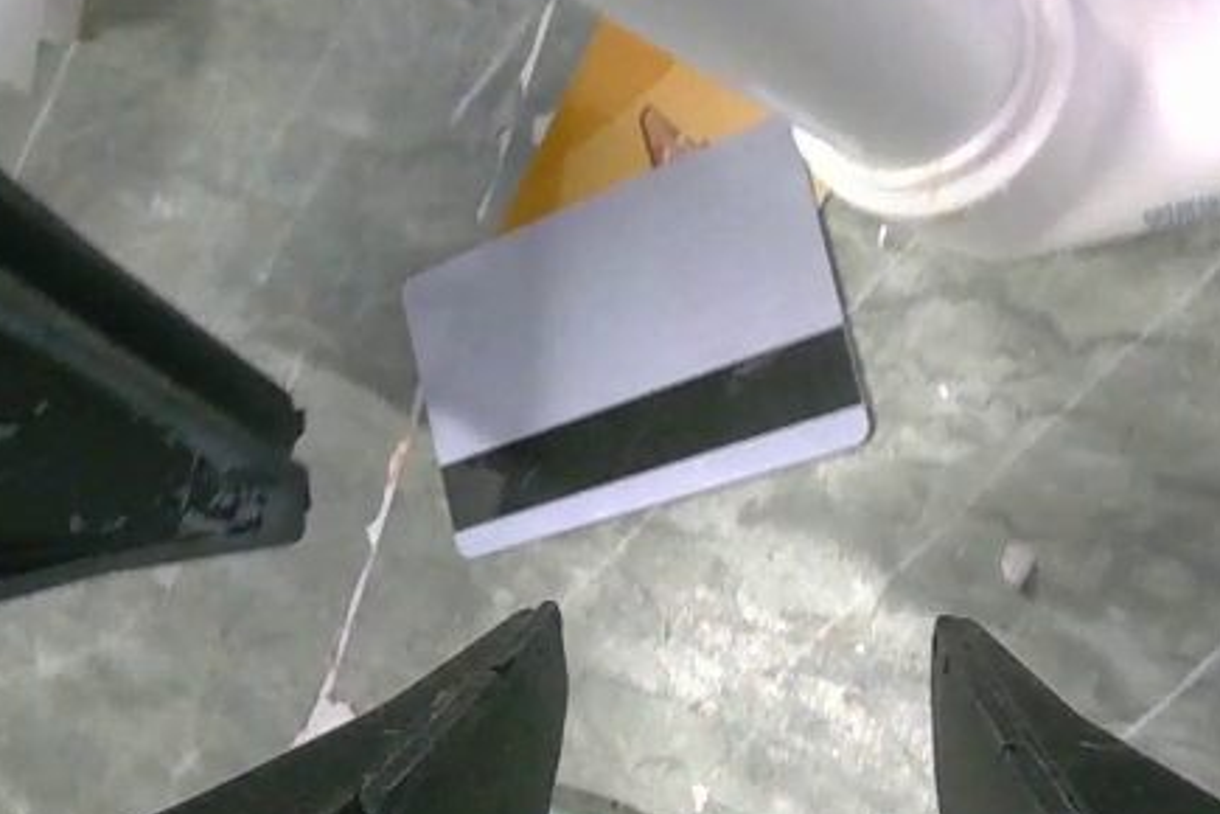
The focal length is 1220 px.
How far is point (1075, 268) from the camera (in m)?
0.173
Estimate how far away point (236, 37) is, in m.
0.250
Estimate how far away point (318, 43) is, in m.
0.239
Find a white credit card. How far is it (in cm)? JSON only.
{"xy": [629, 338], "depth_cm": 20.8}
